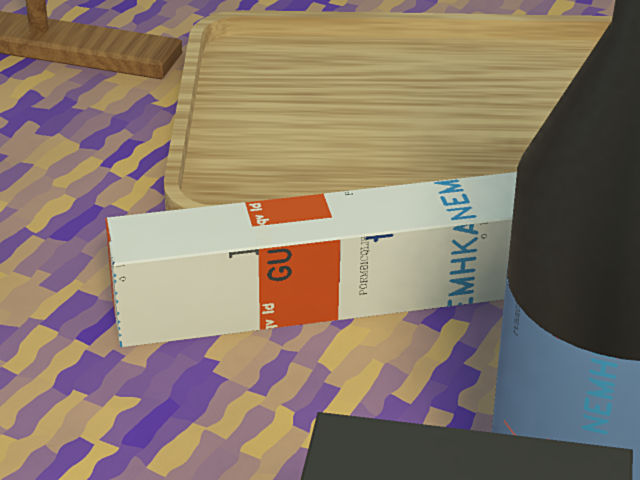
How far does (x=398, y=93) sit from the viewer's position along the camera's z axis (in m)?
0.866

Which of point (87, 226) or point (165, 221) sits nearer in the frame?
point (165, 221)

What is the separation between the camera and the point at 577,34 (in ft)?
2.996

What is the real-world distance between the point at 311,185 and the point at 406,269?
108 mm

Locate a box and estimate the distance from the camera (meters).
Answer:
(309,258), 0.689 meters

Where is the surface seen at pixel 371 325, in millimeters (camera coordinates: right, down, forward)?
(23, 38, 711)

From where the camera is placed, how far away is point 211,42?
0.910 metres

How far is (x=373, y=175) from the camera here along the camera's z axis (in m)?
0.802

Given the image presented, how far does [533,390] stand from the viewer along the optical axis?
48.8cm

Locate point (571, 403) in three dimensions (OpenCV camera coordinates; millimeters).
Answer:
(75, 49, 479)

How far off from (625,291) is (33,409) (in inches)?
11.92

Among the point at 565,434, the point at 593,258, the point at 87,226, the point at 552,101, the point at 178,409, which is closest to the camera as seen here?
the point at 593,258

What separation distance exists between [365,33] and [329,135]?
108mm

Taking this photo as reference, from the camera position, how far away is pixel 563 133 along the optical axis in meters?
0.452

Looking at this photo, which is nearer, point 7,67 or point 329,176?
point 329,176

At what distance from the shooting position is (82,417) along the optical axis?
26.03 inches

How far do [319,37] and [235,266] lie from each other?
26.7cm

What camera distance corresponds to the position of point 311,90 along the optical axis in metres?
0.868
